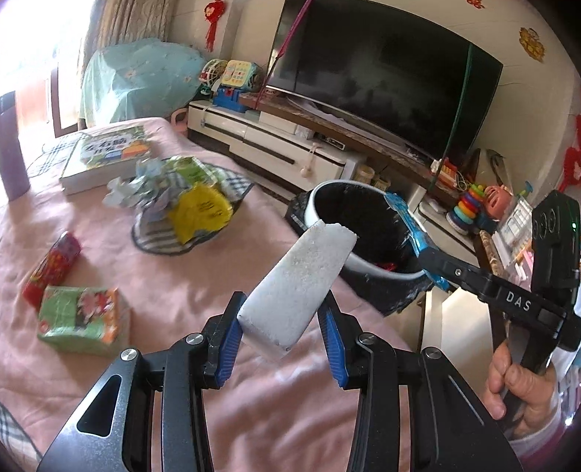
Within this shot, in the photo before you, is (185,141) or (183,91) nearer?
(185,141)

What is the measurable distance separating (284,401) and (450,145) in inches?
42.71

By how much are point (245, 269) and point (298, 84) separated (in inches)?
51.48

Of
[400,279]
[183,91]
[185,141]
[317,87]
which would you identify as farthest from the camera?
[183,91]

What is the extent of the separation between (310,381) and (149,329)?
0.455 feet

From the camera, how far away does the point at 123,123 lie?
39.8 cm

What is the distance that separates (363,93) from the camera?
99.5cm

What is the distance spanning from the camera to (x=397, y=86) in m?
0.881

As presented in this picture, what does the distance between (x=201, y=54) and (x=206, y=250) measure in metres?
1.919

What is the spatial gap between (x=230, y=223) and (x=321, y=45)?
4.168 feet

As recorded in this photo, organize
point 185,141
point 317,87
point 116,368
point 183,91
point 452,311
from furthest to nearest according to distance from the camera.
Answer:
point 183,91, point 317,87, point 452,311, point 185,141, point 116,368

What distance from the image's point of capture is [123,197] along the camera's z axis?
195mm

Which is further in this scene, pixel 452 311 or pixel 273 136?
pixel 273 136

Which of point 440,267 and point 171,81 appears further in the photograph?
point 171,81

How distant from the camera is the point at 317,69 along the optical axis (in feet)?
3.398

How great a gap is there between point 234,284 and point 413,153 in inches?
46.04

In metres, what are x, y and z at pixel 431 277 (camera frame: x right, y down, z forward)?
(0.121, 0.035, 0.167)

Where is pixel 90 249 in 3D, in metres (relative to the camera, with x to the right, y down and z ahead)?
(-0.216, 0.014, 0.178)

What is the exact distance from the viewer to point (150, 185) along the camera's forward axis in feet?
0.657

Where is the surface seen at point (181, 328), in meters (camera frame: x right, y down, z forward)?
(-0.089, 0.076, 0.162)

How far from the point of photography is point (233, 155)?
4.441 ft

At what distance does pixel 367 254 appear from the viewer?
0.417 meters

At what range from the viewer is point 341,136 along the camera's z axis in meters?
0.982
